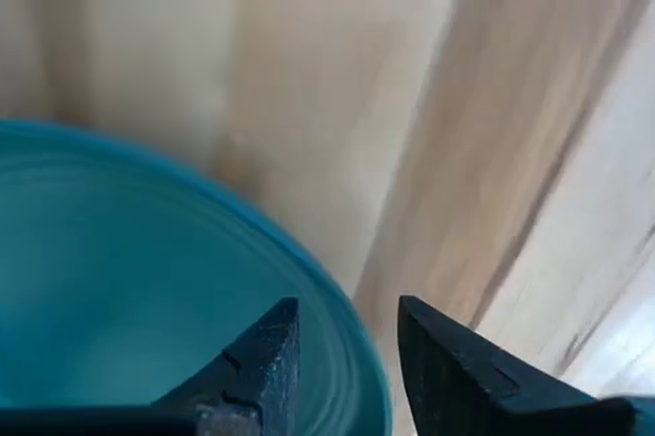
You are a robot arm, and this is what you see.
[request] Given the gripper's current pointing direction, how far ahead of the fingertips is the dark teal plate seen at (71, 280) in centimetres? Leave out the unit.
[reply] 4.5
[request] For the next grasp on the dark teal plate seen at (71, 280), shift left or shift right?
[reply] left
